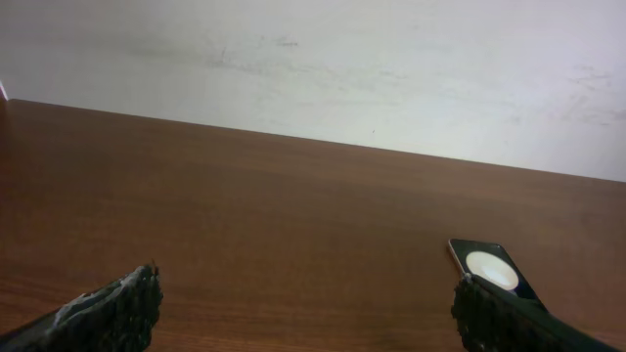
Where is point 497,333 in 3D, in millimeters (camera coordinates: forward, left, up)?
(80, -47, -40)

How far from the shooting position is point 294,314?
0.936 ft

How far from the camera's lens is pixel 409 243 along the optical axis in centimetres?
39.2

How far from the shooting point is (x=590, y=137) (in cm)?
61.5

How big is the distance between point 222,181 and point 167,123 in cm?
22.8

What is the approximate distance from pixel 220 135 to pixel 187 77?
118mm

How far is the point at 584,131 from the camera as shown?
0.61 m

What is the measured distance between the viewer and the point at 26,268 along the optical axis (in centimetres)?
28.7

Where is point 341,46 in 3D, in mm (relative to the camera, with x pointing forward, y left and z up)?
(542, -48, 223)

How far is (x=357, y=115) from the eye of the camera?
602 mm

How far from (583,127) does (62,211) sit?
0.85 metres

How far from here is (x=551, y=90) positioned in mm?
574

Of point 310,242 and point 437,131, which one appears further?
point 437,131

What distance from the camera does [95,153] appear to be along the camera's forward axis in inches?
18.57

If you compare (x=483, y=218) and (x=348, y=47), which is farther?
(x=348, y=47)

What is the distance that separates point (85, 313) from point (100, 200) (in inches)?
14.95
